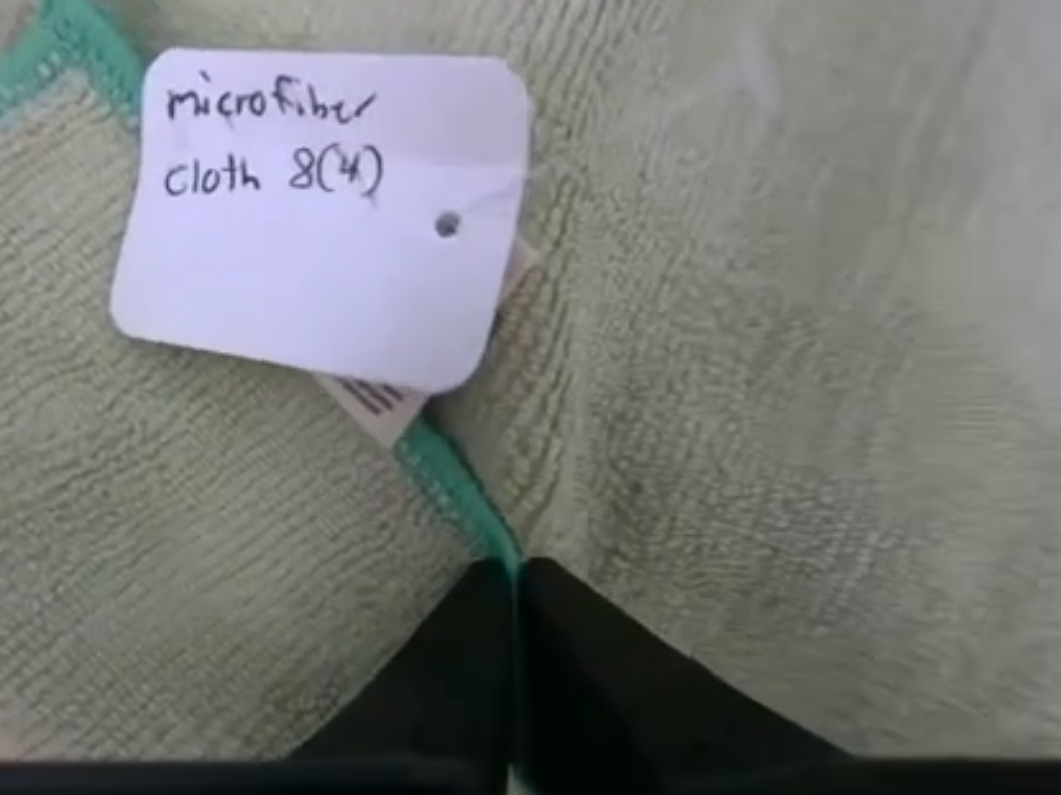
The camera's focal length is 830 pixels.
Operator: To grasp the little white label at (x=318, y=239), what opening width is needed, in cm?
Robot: I'd estimate 4.8 cm.
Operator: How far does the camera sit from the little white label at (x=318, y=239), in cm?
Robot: It's about 10.5 cm away.
